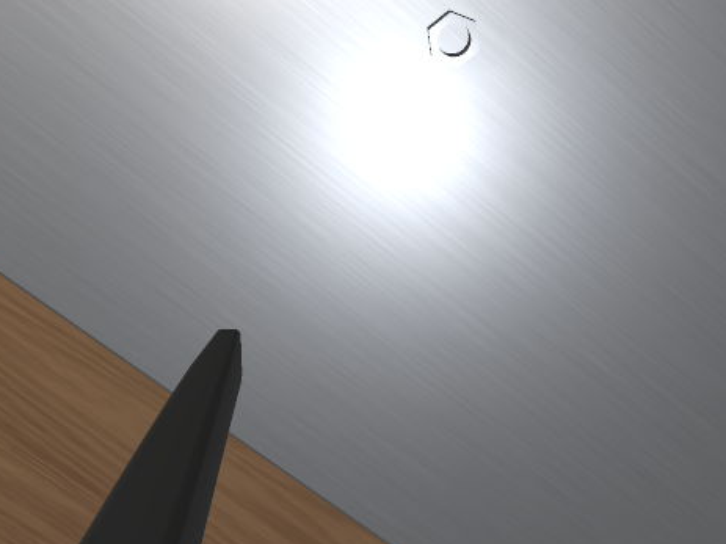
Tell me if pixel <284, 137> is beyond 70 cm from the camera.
nope
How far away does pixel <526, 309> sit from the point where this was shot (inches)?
about 11.8 in
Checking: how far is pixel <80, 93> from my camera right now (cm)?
about 27.7 cm
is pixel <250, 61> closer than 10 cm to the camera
nope
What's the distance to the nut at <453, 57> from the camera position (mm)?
about 267 mm
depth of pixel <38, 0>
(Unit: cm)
about 26.8 cm
